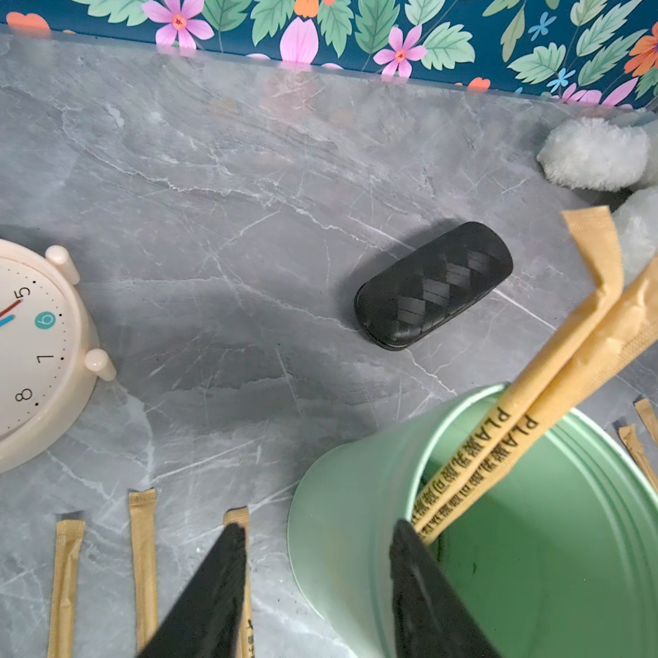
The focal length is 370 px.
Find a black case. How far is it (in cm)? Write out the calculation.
Pixel: (437, 282)
Edge pixels: (412, 252), (453, 316)
Span in the image = √((453 - 412)² + (316 - 252)²) = 76 px
True span ≈ 5.7 cm
Distance = focal length · true span / span in the image = 370 · 5.7 / 76 = 27.8 cm
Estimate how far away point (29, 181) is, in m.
0.269
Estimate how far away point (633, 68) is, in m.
0.519
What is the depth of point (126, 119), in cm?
31.0
